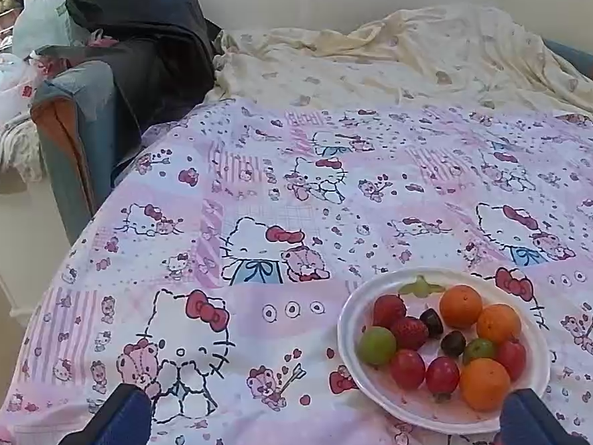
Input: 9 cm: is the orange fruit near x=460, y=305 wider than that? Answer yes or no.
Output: No
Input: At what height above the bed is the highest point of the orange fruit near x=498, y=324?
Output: About 1.6 cm
